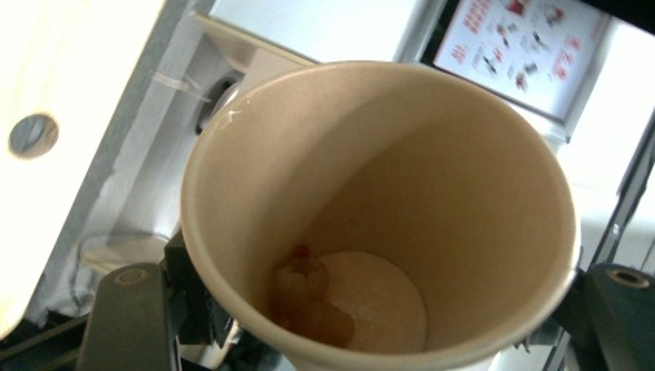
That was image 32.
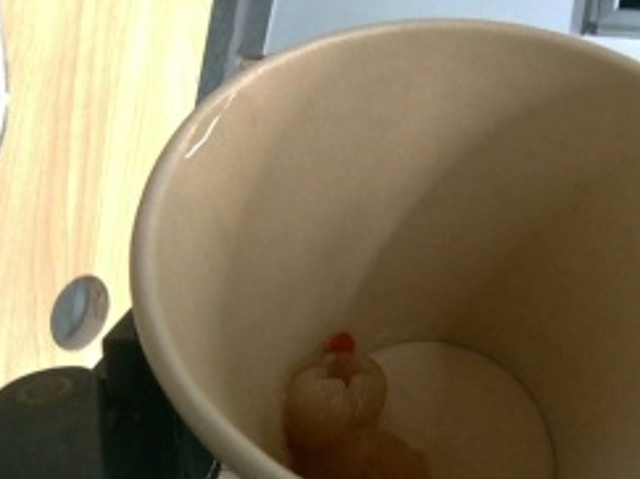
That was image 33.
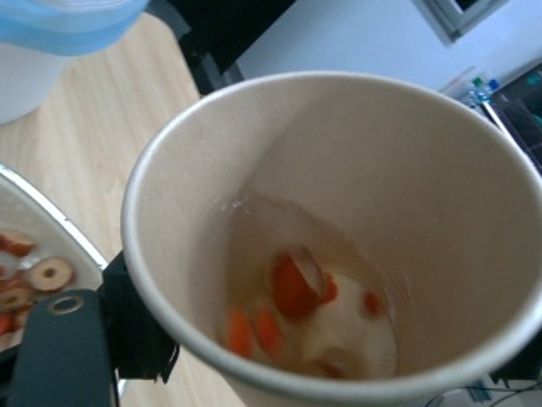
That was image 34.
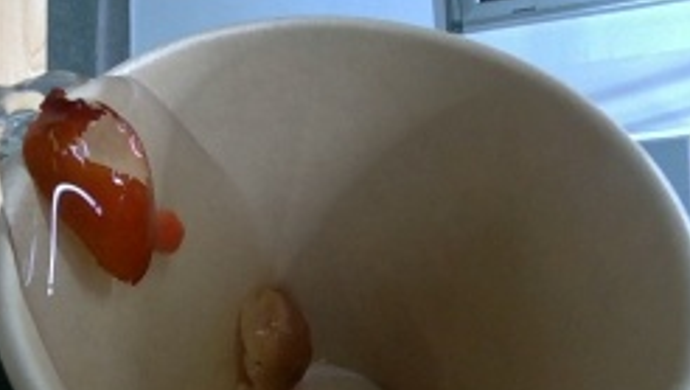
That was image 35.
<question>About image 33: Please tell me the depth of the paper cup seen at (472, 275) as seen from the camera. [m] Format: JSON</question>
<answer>{"estimate_m": 0.15}</answer>
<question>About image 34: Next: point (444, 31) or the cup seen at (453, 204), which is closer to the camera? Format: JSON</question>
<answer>{"estimate": "cup seen at (453, 204)"}</answer>
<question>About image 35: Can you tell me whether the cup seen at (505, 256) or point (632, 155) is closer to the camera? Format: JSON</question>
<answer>{"estimate": "point (632, 155)"}</answer>
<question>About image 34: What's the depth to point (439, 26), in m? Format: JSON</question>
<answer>{"estimate_m": 1.29}</answer>
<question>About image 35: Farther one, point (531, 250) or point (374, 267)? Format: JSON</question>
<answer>{"estimate": "point (374, 267)"}</answer>
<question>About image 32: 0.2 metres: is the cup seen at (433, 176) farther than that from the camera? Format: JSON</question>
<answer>{"estimate": false}</answer>
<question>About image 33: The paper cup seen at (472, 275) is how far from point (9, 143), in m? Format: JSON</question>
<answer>{"estimate_m": 0.28}</answer>
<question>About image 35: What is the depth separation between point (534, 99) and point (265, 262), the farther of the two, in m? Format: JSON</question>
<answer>{"estimate_m": 0.04}</answer>
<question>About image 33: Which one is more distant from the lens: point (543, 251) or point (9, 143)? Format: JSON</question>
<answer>{"estimate": "point (9, 143)"}</answer>
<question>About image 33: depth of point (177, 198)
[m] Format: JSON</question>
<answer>{"estimate_m": 0.08}</answer>
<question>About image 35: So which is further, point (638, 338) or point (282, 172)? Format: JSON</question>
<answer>{"estimate": "point (282, 172)"}</answer>
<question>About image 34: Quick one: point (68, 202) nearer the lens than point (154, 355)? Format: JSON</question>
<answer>{"estimate": false}</answer>
